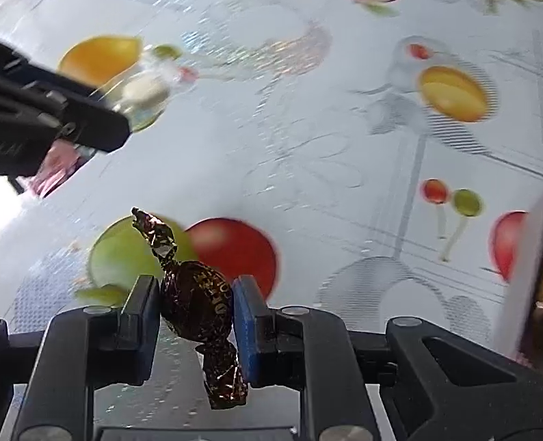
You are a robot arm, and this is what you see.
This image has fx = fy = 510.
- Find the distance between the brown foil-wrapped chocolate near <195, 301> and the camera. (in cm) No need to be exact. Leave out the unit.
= 14
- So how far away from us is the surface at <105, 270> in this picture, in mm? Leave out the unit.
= 239
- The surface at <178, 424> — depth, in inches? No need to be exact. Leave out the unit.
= 8
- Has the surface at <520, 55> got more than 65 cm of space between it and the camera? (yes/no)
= no
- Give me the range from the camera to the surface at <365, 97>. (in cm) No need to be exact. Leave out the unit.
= 32
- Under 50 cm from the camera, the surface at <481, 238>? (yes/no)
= yes
